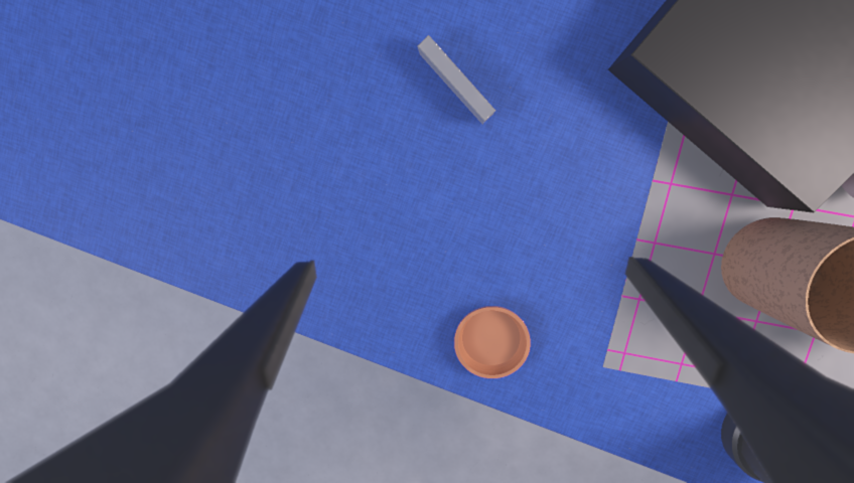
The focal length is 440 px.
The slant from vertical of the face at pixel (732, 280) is 2 deg.
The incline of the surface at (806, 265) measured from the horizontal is 90 deg.
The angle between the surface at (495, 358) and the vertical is 89 deg.
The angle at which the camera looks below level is 80 deg.
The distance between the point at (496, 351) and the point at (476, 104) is 9 in.
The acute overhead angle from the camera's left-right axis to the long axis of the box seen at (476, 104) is 47 deg.
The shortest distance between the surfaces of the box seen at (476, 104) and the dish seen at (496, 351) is 7 in.
